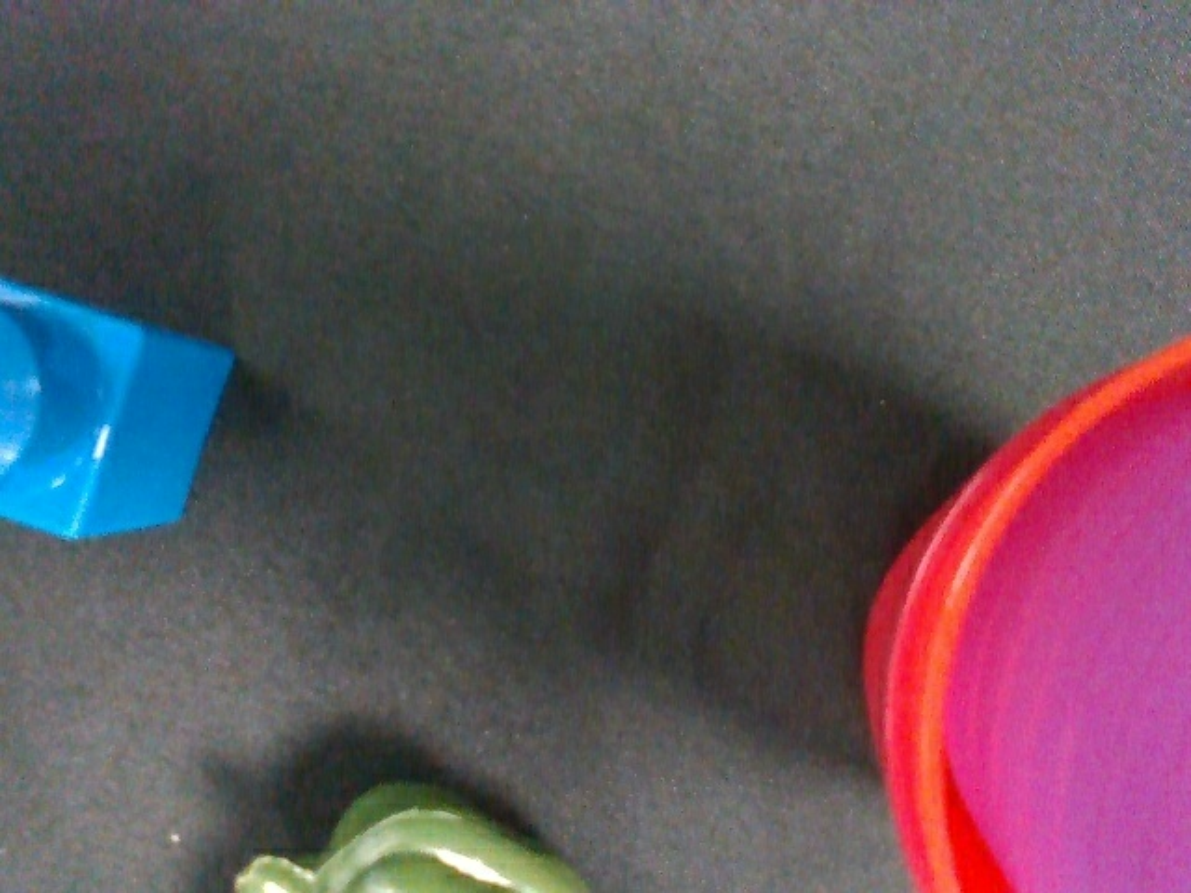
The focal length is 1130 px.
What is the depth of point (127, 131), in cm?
19.5
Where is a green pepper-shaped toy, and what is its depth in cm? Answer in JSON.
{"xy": [406, 838], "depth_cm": 15.9}
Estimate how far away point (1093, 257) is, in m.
0.190
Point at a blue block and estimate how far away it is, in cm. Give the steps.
Position in the image: (108, 399)
Edges: (51, 533), (117, 318)
Apparent span = √((117 − 51)² + (533 − 318)²) = 225 px
Physical span ≈ 3.1 cm
Depth = focal length × physical span / apparent span = 1130 × 3.1 / 225 = 15.6 cm
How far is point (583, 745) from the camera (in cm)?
19.2
